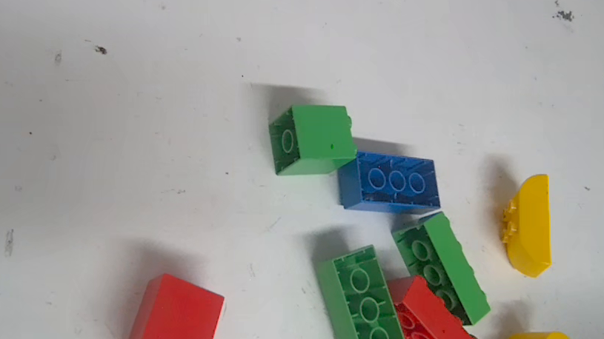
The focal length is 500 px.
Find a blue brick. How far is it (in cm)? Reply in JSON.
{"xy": [389, 183], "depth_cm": 31.6}
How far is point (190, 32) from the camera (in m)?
0.311
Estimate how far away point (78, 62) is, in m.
0.275
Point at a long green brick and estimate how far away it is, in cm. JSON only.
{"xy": [350, 276], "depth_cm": 28.5}
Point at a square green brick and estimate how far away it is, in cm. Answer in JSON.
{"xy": [310, 134], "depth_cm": 28.8}
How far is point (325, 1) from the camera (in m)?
0.369
